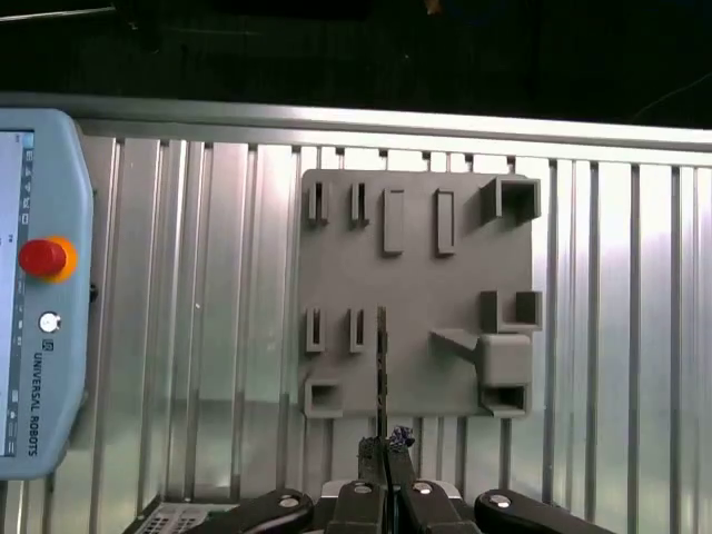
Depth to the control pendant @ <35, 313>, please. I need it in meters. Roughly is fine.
0.34 m
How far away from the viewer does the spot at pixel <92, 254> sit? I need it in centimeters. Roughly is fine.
39 cm
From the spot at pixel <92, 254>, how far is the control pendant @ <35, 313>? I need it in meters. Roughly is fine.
0.07 m
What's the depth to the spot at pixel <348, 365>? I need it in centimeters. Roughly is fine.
39 cm
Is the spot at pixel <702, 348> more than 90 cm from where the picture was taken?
nope
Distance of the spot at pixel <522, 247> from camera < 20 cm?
nope
